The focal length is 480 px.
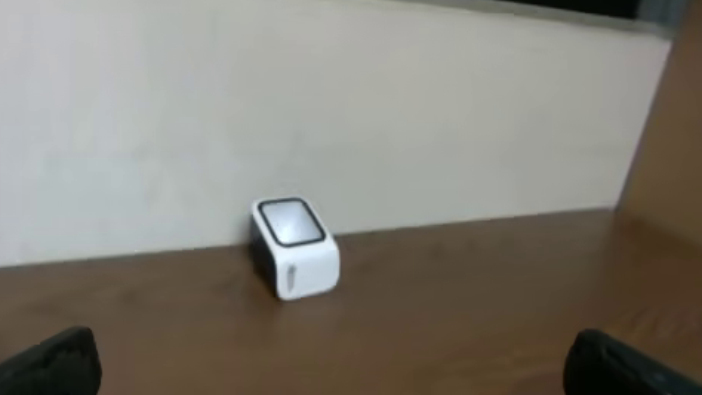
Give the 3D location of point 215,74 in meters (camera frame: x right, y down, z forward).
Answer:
(-0.167, -0.151, 0.579)

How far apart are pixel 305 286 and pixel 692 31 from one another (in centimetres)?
88.6

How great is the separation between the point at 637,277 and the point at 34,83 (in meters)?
0.879

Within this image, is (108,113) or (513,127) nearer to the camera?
(108,113)

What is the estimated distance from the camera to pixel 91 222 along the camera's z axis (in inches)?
22.83

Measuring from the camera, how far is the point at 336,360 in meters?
0.504

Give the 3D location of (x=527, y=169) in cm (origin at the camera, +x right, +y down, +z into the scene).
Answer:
(31.9, -5.1, 88.6)

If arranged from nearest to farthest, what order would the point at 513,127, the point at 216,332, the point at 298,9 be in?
1. the point at 216,332
2. the point at 298,9
3. the point at 513,127

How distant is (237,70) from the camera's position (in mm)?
589

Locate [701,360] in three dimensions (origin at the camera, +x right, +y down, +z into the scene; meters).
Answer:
(0.425, 0.198, 0.606)

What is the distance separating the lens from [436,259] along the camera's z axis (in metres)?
0.733

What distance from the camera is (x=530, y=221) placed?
931 millimetres

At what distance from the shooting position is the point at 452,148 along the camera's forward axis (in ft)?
2.588

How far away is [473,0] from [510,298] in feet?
1.474

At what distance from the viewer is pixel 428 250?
753 mm

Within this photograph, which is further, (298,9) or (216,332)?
(298,9)

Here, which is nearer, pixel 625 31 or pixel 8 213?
pixel 8 213

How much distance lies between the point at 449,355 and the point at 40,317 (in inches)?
17.27

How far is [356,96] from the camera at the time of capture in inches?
26.58

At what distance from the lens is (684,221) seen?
3.088ft

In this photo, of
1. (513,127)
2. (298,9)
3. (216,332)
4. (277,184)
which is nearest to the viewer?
(216,332)

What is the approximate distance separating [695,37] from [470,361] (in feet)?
2.637

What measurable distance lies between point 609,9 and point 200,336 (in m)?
0.938
